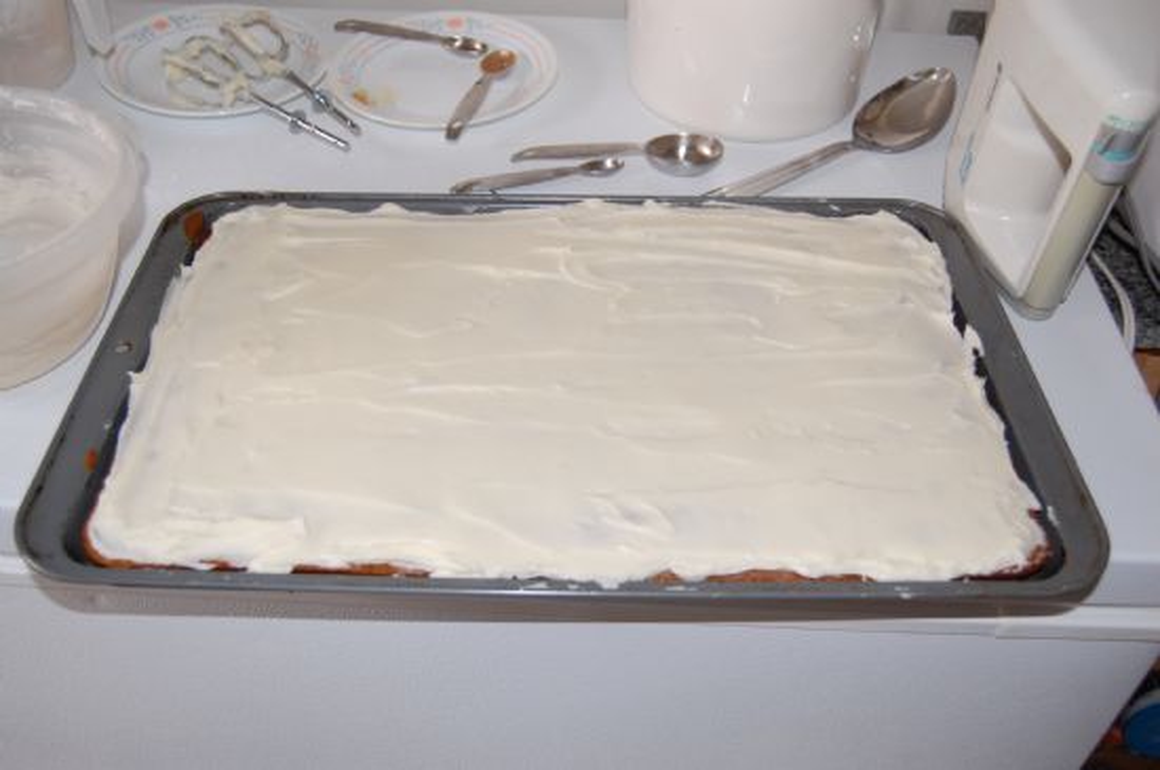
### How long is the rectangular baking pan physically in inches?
~19.0 inches.

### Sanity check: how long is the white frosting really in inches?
~16.5 inches.

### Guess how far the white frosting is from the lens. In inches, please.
~29.0 inches.

